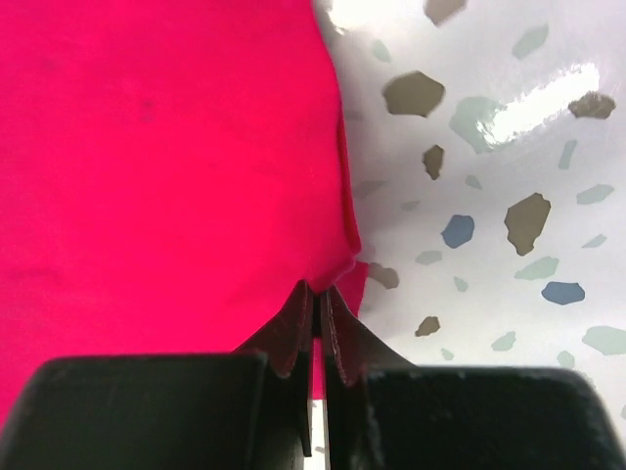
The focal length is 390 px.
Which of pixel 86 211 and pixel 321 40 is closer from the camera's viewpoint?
pixel 321 40

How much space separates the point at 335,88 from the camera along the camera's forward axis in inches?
5.64

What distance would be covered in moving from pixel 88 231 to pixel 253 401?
22.2 centimetres

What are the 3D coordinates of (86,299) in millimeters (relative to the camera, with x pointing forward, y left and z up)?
(244, 150, -37)

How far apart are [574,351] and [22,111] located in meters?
0.284

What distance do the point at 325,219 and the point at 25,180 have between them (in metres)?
0.169

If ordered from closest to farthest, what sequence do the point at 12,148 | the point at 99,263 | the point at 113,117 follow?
the point at 113,117, the point at 12,148, the point at 99,263

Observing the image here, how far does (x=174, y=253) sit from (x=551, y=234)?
17.8cm

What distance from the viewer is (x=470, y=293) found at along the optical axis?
17.1 centimetres

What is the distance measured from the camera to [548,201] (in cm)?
14.3

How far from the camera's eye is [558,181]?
0.139m

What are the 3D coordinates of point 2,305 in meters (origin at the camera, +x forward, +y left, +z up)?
(0.263, 0.221, -0.045)

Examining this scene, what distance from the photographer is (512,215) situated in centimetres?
14.9

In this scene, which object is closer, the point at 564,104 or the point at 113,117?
the point at 564,104

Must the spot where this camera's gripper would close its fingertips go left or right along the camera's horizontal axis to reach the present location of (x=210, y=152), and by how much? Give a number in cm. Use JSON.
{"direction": "left", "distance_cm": 4.7}

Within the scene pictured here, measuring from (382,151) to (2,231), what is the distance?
234mm

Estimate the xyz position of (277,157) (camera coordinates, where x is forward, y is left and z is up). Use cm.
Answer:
(16.3, 1.8, 3.6)

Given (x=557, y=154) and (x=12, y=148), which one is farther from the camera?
(x=12, y=148)

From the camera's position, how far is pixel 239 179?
17.3cm

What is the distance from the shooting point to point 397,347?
0.198 meters

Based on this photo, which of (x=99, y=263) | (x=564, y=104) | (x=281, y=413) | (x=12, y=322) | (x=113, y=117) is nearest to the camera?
(x=281, y=413)

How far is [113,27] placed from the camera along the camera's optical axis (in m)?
0.153

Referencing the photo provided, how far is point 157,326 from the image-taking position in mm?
238

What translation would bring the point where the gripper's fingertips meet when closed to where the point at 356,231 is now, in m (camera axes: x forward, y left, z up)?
(0.021, -0.017, 0.022)

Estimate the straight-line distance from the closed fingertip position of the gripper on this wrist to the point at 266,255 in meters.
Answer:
0.049

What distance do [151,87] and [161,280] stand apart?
4.16 inches

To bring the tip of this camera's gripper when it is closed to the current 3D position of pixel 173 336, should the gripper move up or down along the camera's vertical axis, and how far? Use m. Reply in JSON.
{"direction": "down", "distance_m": 0.041}
